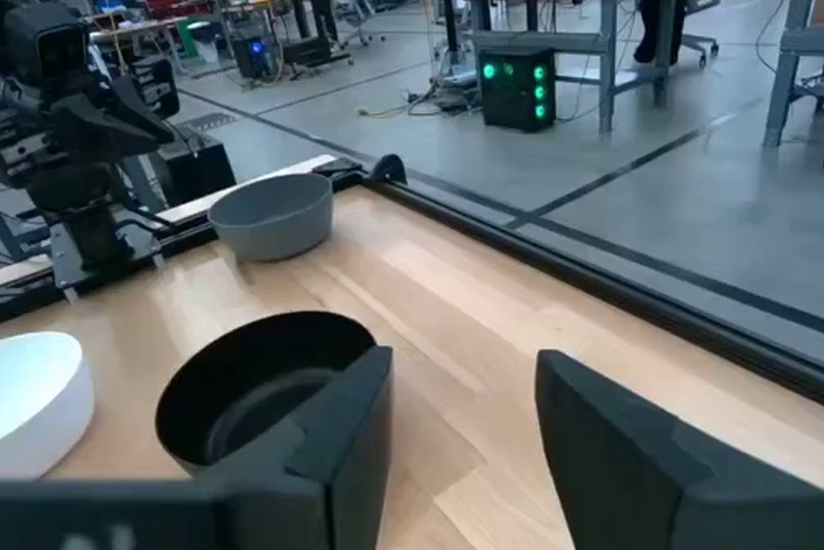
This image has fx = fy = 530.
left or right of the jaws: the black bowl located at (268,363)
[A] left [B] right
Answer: A
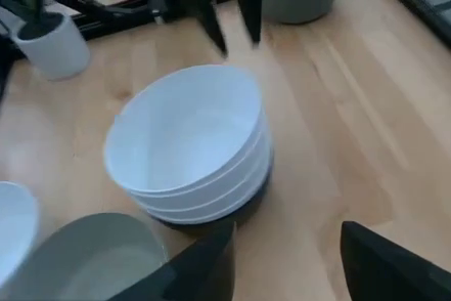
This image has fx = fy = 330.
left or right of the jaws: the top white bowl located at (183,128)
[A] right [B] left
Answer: B
